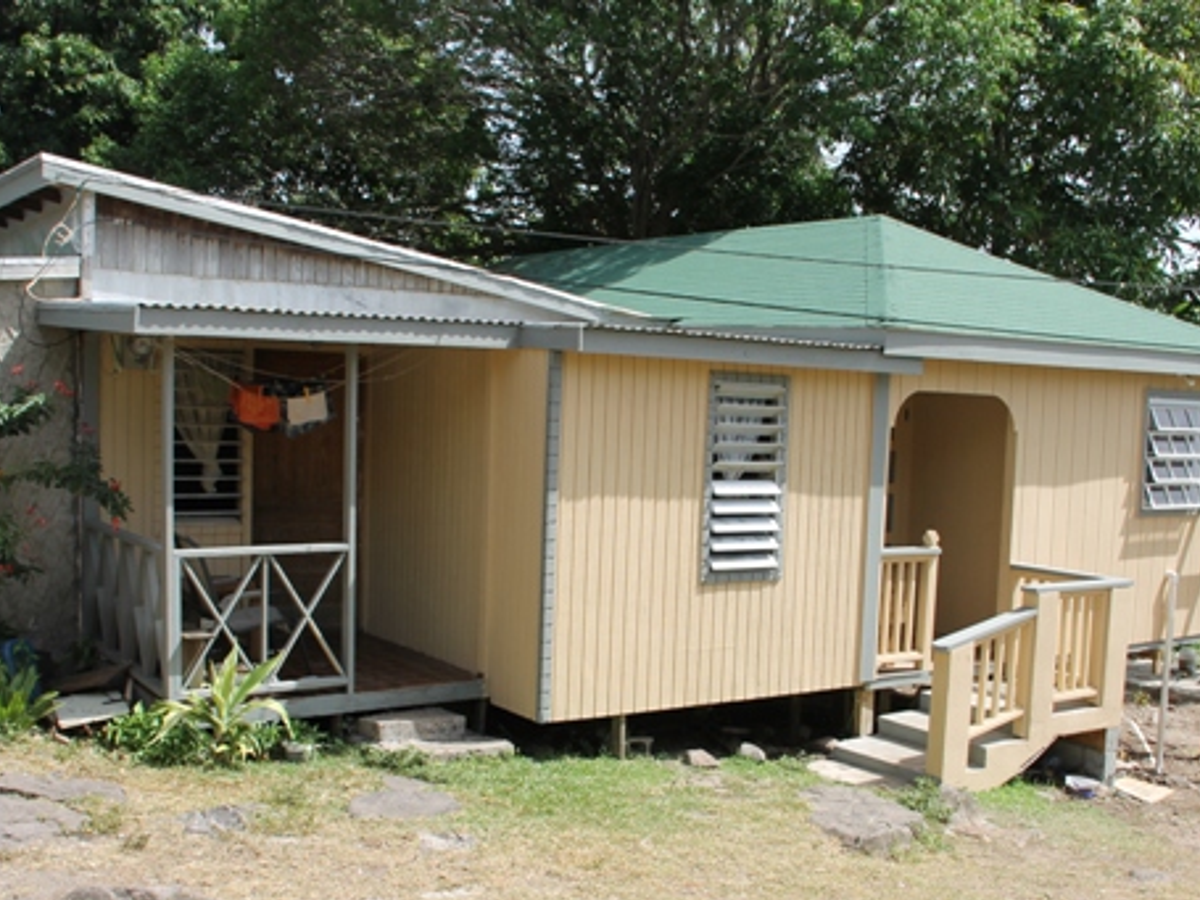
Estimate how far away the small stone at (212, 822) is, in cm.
743.8
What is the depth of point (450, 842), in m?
7.555
